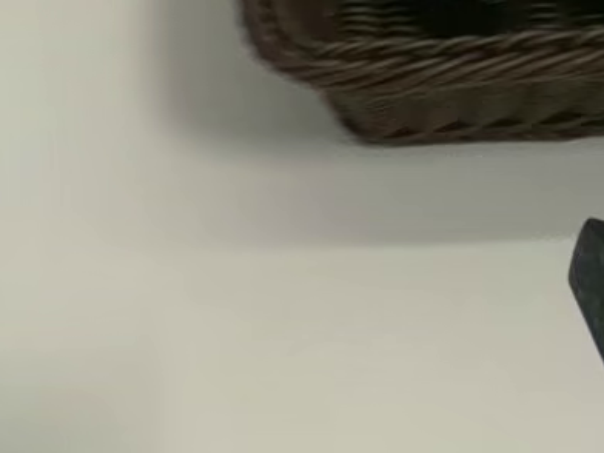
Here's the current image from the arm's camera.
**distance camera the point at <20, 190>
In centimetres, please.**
46.0

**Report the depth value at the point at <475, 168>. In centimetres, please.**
44.8

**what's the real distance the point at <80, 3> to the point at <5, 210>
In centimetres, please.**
12.9

